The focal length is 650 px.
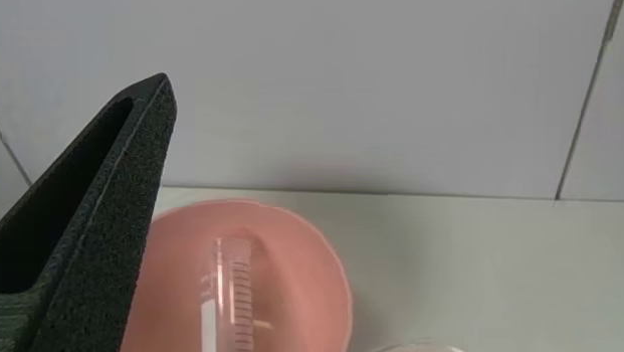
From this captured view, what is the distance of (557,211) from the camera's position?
466 mm

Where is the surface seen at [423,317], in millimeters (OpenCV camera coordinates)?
(74, 91, 426)

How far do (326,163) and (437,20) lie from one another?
148mm

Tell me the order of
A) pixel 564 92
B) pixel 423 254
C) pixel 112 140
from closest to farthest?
pixel 112 140
pixel 564 92
pixel 423 254

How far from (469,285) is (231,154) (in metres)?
0.189

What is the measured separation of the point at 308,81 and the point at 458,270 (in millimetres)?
165

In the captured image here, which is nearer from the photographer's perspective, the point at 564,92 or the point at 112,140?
the point at 112,140

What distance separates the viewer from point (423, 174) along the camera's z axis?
0.465m

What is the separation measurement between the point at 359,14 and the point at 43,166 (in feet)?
0.919

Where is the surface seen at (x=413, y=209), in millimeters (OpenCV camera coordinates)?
(76, 24, 478)

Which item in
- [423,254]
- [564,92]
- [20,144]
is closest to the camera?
[564,92]

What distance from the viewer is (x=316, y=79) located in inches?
15.93

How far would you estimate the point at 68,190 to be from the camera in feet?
0.310

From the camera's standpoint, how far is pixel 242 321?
396mm

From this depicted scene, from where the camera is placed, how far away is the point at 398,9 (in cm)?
35.5

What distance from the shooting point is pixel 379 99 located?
0.411 meters

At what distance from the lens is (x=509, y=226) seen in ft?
1.513

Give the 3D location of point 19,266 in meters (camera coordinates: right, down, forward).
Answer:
(-0.035, 0.011, 0.085)

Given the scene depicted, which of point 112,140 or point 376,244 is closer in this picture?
point 112,140

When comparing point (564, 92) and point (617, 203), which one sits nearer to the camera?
point (564, 92)

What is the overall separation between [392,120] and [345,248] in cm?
9.9

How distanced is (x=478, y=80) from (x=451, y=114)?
3.4 cm

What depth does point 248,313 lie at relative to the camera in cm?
40.3
